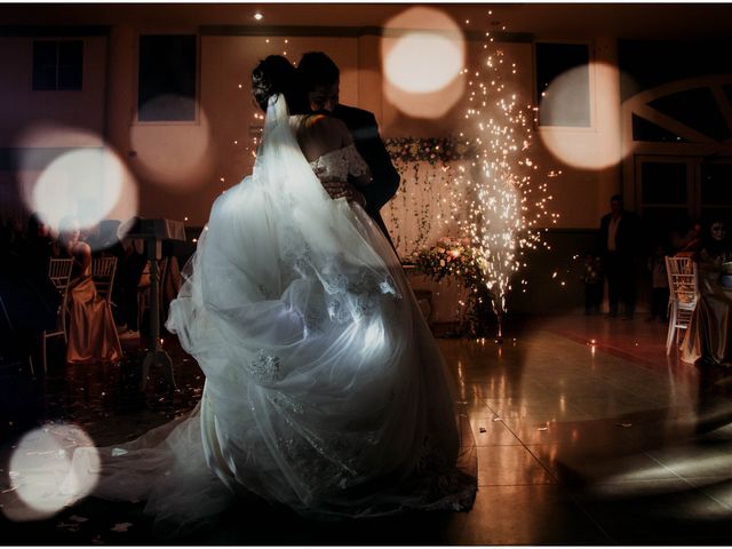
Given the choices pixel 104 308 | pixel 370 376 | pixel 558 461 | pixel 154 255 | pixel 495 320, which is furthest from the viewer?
pixel 495 320

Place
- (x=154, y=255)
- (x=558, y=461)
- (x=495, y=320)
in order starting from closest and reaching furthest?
(x=558, y=461), (x=154, y=255), (x=495, y=320)

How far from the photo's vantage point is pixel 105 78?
888cm

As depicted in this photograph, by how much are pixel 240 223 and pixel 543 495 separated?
1409 mm

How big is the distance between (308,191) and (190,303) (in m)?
0.59

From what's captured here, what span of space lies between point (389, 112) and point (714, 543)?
25.9 ft

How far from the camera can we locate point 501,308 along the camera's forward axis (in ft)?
23.8

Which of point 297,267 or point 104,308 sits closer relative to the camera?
point 297,267

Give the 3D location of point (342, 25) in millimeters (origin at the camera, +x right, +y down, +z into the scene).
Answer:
(-354, -3758, 8922)

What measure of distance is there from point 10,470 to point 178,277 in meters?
5.19

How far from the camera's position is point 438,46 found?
29.7 feet

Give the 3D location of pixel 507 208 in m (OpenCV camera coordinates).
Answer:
(1.98, -0.92, 8.29)

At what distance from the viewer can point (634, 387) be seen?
3965 millimetres

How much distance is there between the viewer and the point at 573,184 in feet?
30.2

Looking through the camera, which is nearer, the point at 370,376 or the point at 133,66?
the point at 370,376

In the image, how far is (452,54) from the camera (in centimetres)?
907

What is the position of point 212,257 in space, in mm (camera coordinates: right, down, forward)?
(-521, -56, 2002)

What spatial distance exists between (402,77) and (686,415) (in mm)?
6915

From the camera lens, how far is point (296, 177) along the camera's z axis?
2.06 metres

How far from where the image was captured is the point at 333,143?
84.5 inches

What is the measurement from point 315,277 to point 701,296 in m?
4.09

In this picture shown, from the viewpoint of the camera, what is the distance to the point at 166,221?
3.93m

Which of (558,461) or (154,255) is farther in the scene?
(154,255)
